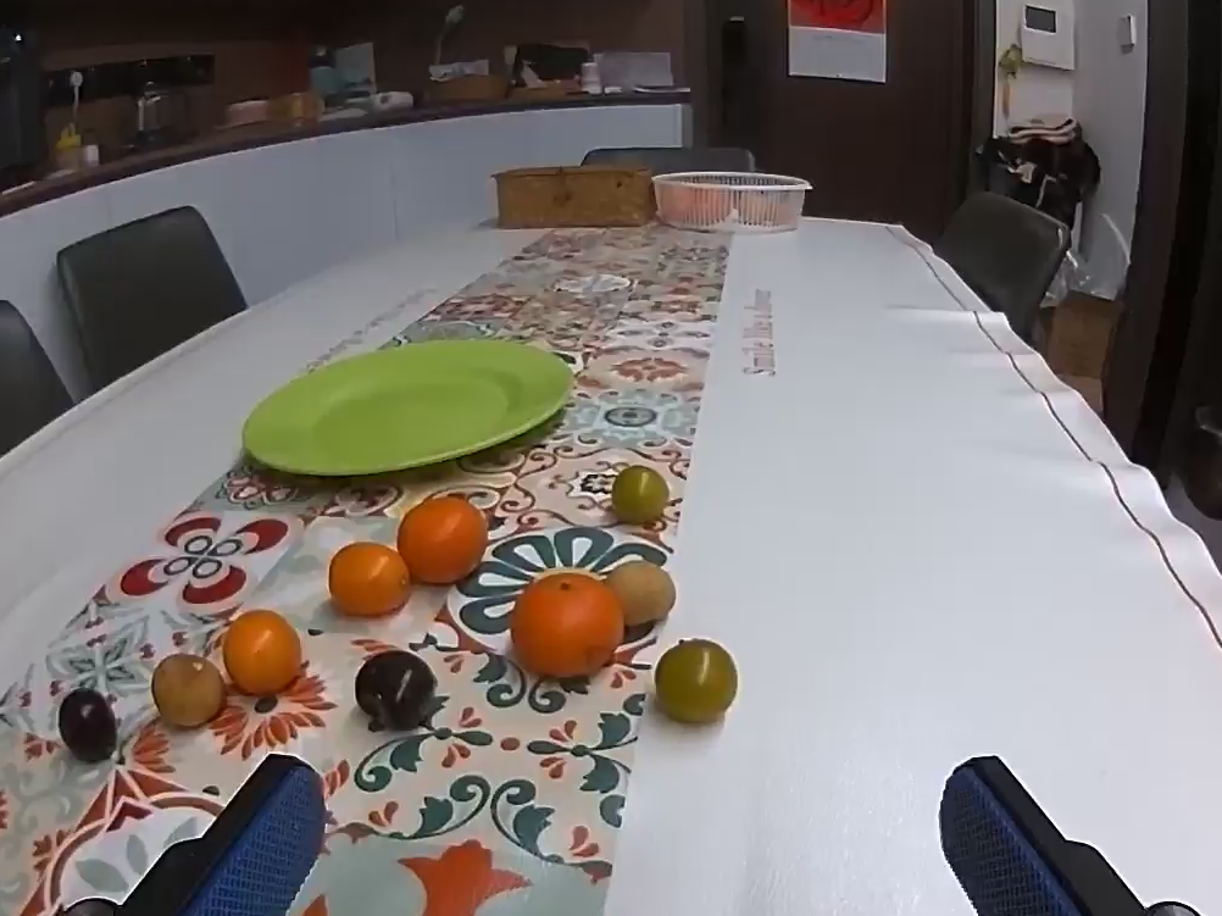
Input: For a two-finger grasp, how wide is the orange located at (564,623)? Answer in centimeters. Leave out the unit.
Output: 4.0
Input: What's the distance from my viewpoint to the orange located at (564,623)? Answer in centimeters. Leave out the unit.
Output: 25.8
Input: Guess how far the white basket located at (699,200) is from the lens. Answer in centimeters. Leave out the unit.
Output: 108.5
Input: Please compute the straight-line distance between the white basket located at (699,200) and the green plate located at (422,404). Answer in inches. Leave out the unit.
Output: 30.5
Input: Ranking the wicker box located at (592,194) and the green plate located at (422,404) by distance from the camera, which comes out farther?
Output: wicker box
